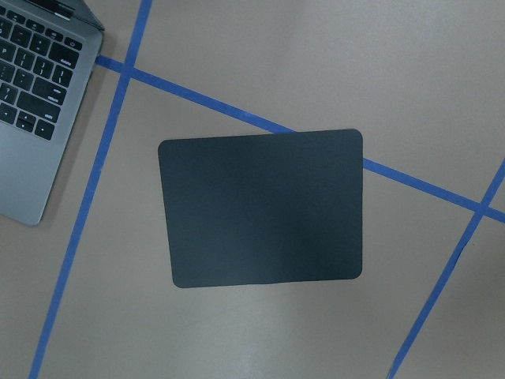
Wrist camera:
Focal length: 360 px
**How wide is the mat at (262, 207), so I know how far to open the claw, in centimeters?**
20.8 centimeters

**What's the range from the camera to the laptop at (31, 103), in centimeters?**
35.6 centimeters

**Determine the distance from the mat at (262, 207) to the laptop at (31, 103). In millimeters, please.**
251 millimeters

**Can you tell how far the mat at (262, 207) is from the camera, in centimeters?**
38.7 centimeters

